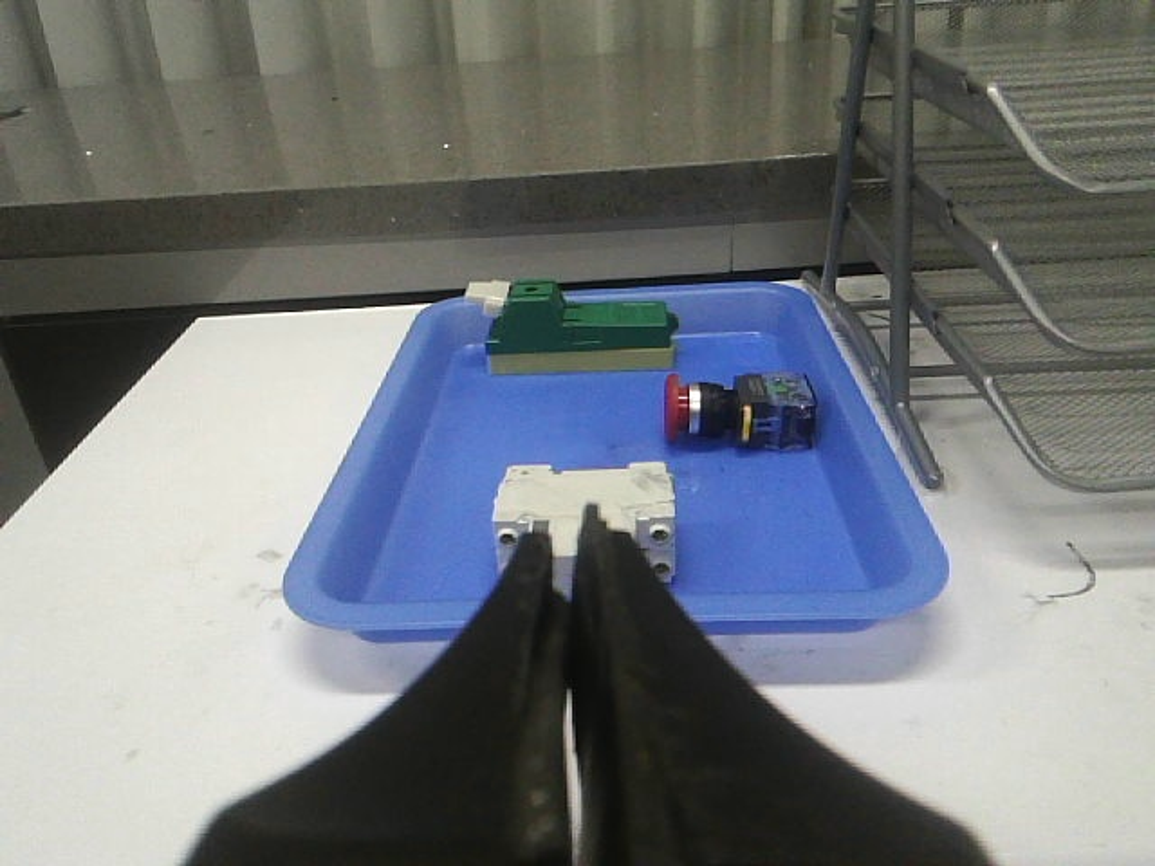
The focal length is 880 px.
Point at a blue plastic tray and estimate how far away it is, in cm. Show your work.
Location: (800, 540)
Opposite edges: (342, 466), (894, 454)
Apparent span = sqrt((894 - 342)**2 + (466 - 454)**2) = 552 px
True span ~ 26.0 cm
Depth = focal length * true span / apparent span = 880 * 26.0 / 552 = 41.4 cm
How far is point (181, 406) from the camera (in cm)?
56.7
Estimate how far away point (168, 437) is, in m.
0.532
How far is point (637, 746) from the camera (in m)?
0.071
